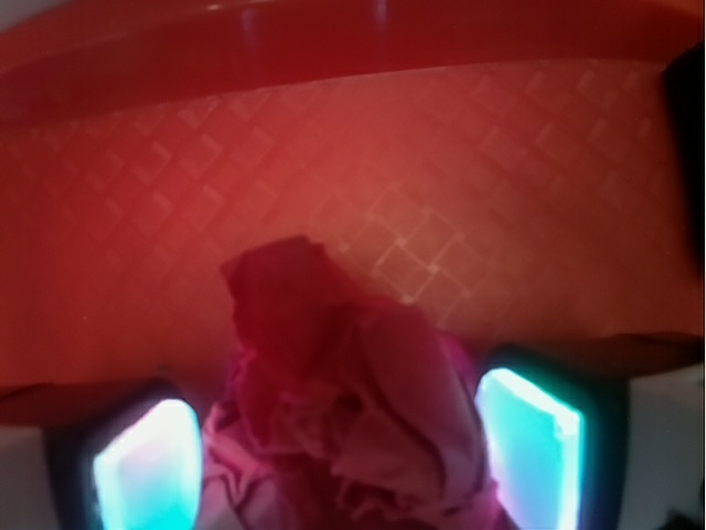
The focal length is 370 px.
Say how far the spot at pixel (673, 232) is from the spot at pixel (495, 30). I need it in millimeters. 64
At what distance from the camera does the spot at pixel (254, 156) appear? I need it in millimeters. 86
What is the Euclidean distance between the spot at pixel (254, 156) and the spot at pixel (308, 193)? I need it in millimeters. 16
